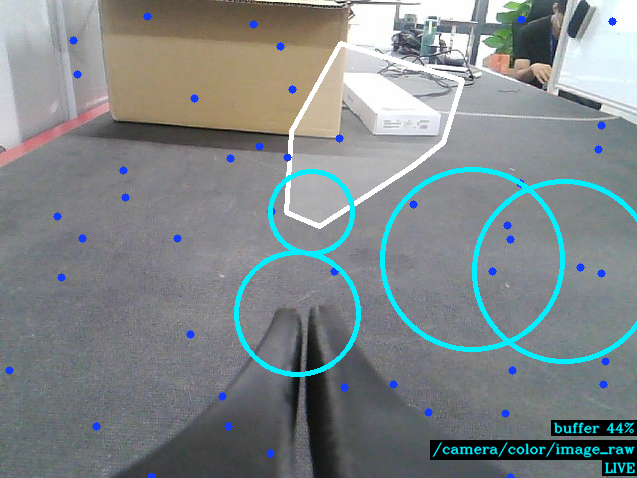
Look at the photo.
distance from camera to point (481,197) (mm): 716
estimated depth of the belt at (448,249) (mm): 552
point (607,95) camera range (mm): 1429
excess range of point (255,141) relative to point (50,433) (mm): 627
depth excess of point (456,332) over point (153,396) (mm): 80
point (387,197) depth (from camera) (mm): 701
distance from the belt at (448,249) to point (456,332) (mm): 157
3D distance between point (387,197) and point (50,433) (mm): 510
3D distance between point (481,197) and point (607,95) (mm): 994
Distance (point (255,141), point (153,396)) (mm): 650
